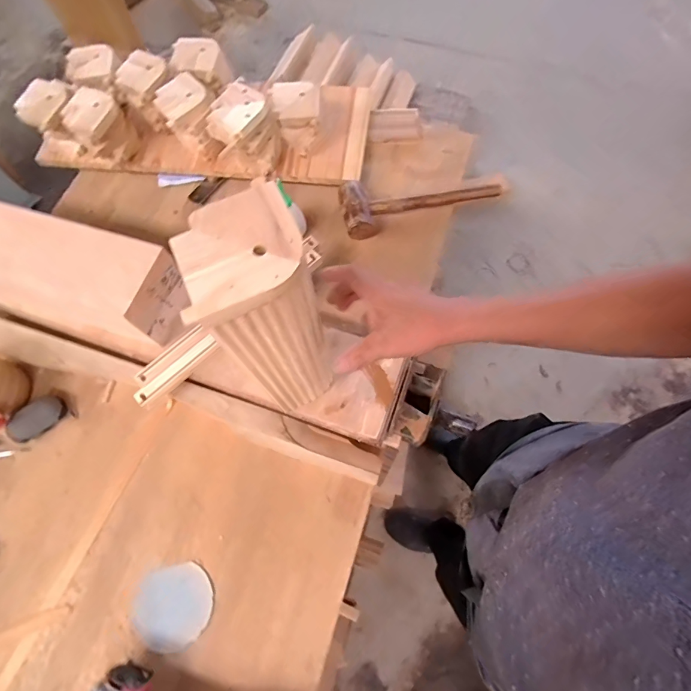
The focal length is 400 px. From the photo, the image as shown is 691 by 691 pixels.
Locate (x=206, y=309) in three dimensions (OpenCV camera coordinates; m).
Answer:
(-0.102, -0.027, 0.294)

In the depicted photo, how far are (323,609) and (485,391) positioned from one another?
1056mm

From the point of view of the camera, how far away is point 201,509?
63.7cm

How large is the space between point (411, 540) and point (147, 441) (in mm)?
941

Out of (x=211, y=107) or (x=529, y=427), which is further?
(x=211, y=107)

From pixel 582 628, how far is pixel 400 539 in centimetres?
110.2

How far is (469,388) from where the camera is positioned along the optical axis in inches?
57.08

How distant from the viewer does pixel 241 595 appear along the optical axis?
59.0 cm

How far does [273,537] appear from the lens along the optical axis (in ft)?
2.046

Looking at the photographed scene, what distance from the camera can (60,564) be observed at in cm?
60.2

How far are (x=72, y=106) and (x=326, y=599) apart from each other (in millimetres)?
978

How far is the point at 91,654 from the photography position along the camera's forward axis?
566 mm

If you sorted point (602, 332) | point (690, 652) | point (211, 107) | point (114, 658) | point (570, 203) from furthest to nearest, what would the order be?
point (570, 203)
point (211, 107)
point (114, 658)
point (602, 332)
point (690, 652)

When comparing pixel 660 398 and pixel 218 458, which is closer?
pixel 218 458

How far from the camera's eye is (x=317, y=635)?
58.0cm

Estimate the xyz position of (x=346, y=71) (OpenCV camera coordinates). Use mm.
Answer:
(3, -1055, 1538)

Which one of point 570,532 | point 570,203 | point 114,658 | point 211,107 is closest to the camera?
point 570,532

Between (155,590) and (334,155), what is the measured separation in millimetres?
832

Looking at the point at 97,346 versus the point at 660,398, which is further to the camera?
the point at 660,398

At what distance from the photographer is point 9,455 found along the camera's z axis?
0.666 m

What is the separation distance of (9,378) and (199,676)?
0.553 m

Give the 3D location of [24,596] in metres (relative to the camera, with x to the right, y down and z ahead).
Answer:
(-0.472, 0.369, 0.587)

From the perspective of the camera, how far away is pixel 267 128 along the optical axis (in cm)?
79.2
